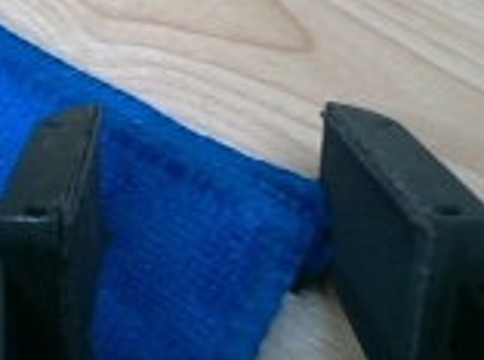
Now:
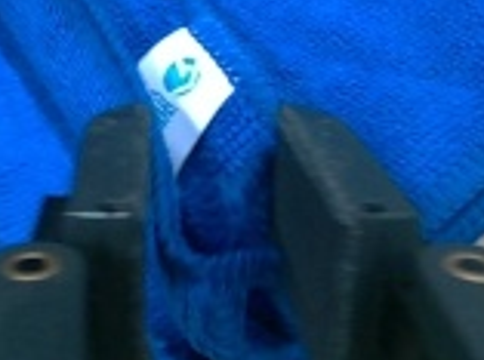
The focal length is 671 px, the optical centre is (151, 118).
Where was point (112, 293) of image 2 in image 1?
on the gripper
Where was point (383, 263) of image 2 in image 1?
on the gripper
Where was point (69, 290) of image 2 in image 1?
on the gripper
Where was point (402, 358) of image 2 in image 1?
on the gripper
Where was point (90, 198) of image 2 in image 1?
on the gripper
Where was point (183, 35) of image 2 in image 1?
out of view
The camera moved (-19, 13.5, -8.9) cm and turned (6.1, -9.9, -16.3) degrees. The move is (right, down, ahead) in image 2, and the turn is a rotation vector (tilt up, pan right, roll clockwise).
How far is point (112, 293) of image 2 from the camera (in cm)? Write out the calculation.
Match in image 1: it moves with the camera, so can't triangulate
Depth by eye ≈ 7.2 cm
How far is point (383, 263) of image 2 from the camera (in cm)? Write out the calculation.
Match in image 1: it moves with the camera, so can't triangulate
Depth by eye ≈ 7.3 cm
